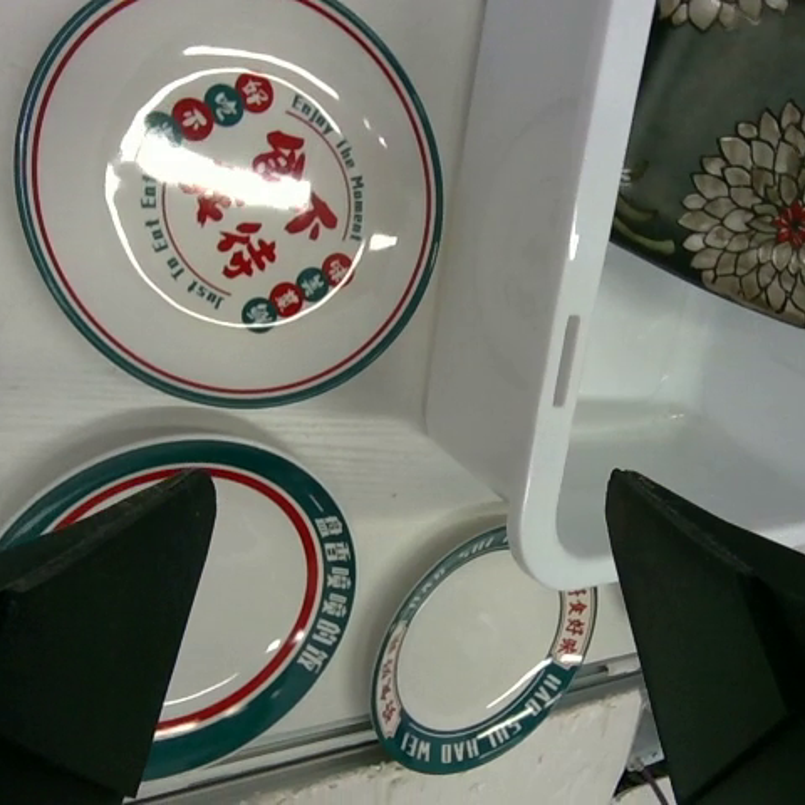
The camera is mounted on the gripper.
Suppose the lens faces north horizontally: is the black floral plate located at (743, 200) more to the east or west of the image centre?
east
Which side of the image is free of the lettered round plate located at (230, 166), left or right?
right
Does the black floral plate located at (743, 200) come after or before the image centre in a left-to-right scan?
after
